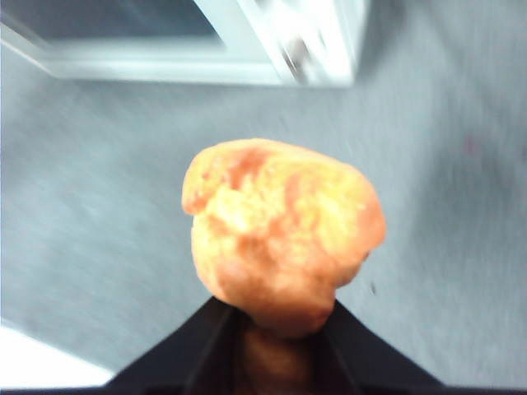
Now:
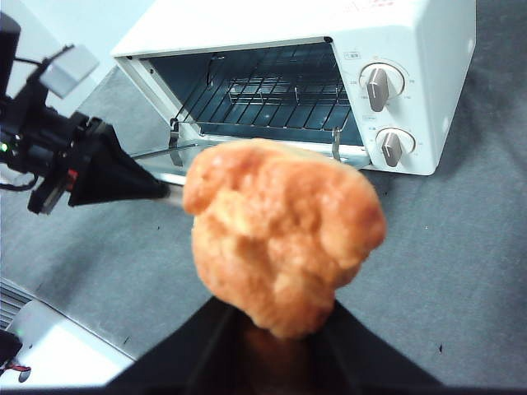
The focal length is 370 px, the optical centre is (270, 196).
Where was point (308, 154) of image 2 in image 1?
moved
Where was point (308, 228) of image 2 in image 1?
moved
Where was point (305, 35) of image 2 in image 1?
out of view
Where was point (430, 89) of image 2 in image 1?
out of view
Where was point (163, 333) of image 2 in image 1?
[68, 311]
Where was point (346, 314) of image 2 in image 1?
on the gripper
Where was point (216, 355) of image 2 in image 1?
on the gripper
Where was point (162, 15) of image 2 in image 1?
out of view
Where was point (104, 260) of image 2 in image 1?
out of view
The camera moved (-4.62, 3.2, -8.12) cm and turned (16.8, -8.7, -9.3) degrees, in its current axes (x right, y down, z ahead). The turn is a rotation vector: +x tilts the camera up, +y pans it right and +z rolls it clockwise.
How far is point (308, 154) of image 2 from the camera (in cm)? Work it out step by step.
In image 1: it moved, so can't triangulate
Estimated depth ≈ 9.3 cm
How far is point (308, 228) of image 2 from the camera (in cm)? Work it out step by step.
In image 1: it moved, so can't triangulate
Estimated depth ≈ 8.2 cm
